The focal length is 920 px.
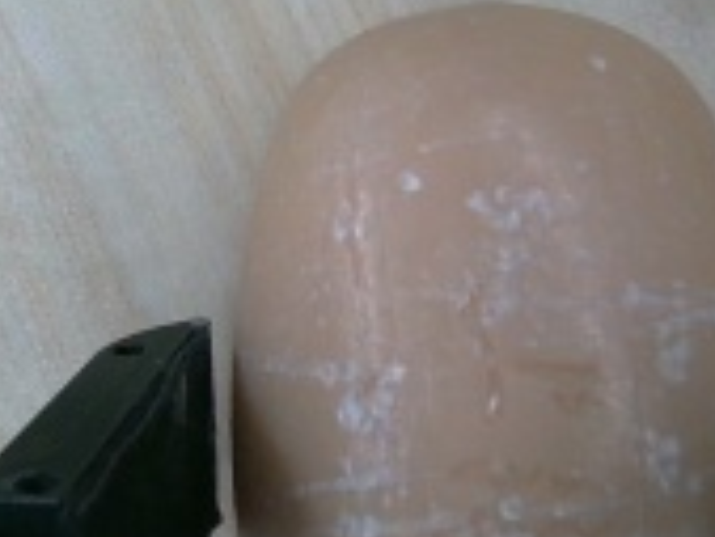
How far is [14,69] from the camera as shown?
0.12m

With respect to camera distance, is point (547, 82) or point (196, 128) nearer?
point (547, 82)

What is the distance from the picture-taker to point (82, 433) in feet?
0.24

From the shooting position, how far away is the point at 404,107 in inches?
3.74

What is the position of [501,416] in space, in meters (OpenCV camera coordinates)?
(0.014, 0.015, 0.089)

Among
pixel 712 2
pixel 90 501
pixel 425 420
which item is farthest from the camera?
pixel 712 2

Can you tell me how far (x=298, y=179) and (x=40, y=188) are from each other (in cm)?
3.9

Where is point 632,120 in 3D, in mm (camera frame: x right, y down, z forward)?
(29, -15, 95)

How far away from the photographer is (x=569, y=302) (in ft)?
0.30

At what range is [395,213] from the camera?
0.09 meters

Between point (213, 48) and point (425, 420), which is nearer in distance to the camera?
point (425, 420)

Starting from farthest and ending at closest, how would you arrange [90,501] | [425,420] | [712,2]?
1. [712,2]
2. [425,420]
3. [90,501]

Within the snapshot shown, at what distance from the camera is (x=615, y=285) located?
0.09m

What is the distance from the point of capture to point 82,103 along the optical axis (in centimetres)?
11.8

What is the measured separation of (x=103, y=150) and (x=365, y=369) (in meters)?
0.05

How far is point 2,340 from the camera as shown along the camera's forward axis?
11.7cm

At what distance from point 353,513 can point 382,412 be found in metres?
0.01

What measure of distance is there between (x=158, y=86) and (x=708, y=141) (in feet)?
0.22

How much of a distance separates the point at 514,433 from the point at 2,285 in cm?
6.7

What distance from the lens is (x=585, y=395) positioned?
3.53 inches

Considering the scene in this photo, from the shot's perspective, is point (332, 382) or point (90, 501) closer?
point (90, 501)

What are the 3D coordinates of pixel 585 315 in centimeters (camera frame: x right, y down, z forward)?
(2.3, 0.5, 9.0)
